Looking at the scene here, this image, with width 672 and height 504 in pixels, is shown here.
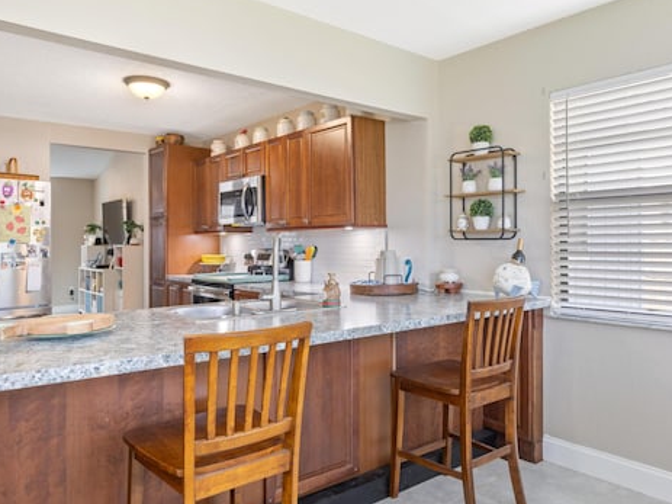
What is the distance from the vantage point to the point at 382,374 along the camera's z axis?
2616 millimetres

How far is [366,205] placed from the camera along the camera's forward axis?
375 centimetres

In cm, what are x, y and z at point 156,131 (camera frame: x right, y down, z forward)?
(-192, -129, 560)

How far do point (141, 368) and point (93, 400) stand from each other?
1.04 feet

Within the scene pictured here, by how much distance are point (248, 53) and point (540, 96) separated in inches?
65.8

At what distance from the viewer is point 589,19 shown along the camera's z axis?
280 centimetres

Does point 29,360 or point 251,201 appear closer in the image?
point 29,360

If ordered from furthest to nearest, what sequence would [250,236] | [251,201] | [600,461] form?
[250,236], [251,201], [600,461]

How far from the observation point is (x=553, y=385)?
2.99 m

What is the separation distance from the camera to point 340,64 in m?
2.98

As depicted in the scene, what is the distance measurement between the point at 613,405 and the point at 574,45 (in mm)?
1951

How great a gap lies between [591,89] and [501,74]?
60 cm

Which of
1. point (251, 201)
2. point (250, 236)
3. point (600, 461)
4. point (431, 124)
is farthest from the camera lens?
point (250, 236)

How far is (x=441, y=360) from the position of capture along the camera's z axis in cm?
272

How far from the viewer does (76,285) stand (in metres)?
9.11

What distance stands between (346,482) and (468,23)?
253 cm

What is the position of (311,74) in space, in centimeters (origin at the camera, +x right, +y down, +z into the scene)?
(-13, -96, 284)

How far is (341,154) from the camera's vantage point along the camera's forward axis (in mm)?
3754

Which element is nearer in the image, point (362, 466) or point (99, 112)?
point (362, 466)

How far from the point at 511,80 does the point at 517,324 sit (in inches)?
62.9

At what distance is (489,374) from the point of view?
2.27 meters

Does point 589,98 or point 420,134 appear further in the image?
point 420,134

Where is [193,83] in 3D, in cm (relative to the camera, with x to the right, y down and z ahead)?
(-105, -125, 387)
